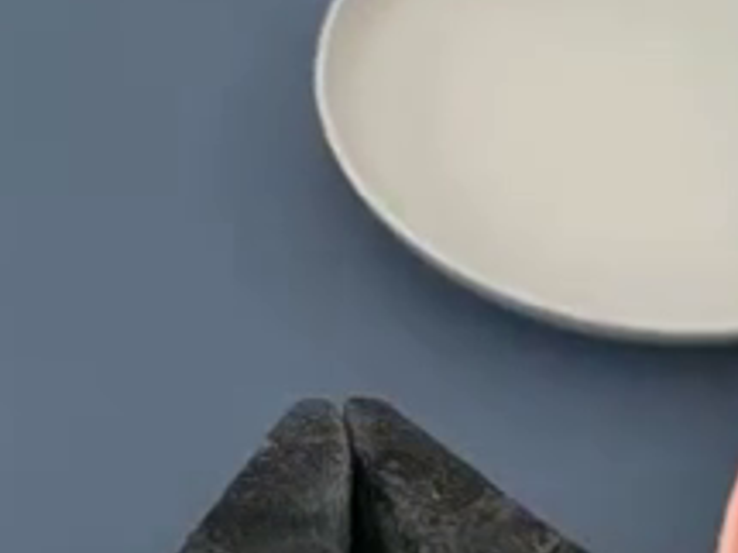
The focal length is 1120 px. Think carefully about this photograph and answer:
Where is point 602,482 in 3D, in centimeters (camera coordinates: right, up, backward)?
(5.6, -5.1, -28.2)

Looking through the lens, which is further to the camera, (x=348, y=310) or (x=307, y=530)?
(x=348, y=310)

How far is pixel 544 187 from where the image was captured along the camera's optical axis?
33.7 cm

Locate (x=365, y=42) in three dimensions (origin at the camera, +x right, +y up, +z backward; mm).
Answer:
(-2, 75, -359)

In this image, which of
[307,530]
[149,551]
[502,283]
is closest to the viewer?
[307,530]

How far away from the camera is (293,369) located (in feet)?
0.998

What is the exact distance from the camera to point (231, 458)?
288 millimetres

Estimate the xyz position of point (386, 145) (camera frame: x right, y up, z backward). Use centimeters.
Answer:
(0.4, 3.9, -34.0)

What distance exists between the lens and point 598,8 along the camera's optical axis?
38.2 centimetres

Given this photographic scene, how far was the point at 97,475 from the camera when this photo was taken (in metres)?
0.286

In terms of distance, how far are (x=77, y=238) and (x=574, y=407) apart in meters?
0.155

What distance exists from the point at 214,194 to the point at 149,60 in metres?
0.068

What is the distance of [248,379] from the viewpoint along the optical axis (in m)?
0.303

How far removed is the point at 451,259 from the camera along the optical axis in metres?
0.293

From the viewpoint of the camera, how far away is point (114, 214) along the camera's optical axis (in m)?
0.340

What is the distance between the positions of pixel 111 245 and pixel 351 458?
0.255 meters

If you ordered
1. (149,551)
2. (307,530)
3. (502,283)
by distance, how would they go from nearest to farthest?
(307,530) → (149,551) → (502,283)

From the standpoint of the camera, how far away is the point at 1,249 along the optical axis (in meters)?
0.333

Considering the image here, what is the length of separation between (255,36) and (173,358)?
0.135 m

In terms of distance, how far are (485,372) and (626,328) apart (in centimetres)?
4.0

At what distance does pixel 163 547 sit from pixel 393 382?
75 mm

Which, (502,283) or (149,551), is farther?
(502,283)
